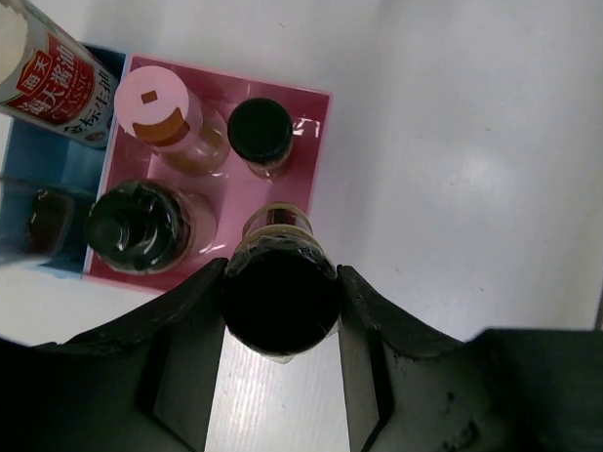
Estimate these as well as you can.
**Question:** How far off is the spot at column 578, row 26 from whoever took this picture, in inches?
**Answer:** 13.9 in.

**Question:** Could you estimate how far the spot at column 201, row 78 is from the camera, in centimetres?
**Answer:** 28.9 cm.

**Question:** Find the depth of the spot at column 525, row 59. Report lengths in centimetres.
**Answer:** 35.2 cm.

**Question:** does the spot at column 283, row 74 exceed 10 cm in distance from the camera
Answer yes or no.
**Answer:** Yes.

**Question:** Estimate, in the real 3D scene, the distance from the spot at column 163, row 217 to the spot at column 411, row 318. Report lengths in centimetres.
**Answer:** 17.8 cm.

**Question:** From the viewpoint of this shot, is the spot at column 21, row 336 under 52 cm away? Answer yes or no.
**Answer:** Yes.

